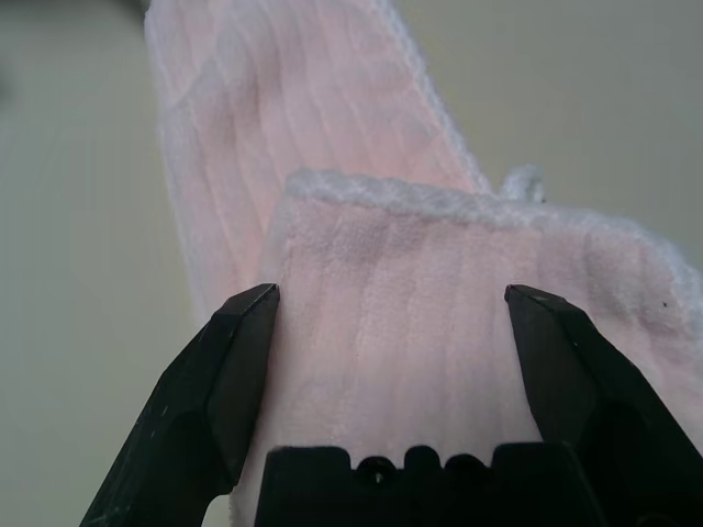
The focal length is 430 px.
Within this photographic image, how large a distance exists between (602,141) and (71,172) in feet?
0.782

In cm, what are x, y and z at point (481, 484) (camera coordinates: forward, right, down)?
(6.1, 1.9, 3.1)

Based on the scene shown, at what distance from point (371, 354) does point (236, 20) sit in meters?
0.176

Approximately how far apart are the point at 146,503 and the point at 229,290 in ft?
0.313

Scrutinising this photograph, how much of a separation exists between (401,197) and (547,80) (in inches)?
5.45

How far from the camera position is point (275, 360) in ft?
0.408

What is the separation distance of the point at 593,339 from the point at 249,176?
0.134 meters

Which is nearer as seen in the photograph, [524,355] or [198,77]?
[524,355]

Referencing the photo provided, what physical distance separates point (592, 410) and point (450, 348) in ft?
0.184

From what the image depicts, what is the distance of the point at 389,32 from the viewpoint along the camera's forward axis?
22.2cm

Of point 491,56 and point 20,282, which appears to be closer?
point 20,282

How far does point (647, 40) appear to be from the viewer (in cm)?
24.7

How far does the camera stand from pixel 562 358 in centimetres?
9.2

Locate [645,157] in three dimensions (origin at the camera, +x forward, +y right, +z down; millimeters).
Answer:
(203, 144, -52)

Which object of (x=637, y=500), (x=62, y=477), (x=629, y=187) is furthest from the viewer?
(x=629, y=187)

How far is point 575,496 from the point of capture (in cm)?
5.8

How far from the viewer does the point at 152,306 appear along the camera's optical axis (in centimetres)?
15.1

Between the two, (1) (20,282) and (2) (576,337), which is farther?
(1) (20,282)

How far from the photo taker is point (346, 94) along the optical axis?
0.644ft

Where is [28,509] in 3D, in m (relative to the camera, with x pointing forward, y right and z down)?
(0.121, -0.089, 0.069)

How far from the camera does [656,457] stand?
6.8 cm

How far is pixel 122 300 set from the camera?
151mm

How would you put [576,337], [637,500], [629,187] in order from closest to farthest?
[637,500]
[576,337]
[629,187]
